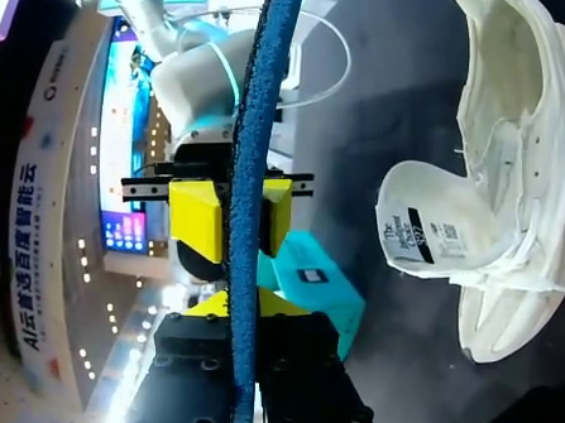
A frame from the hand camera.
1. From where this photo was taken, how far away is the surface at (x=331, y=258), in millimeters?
Close to 598 millimeters.
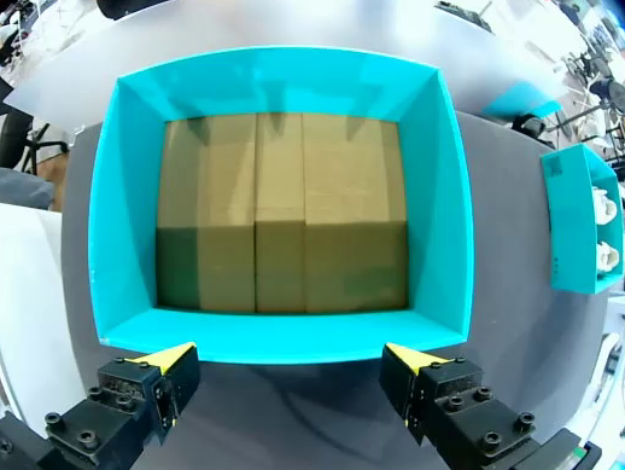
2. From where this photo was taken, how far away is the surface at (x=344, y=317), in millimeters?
Close to 313 millimeters.
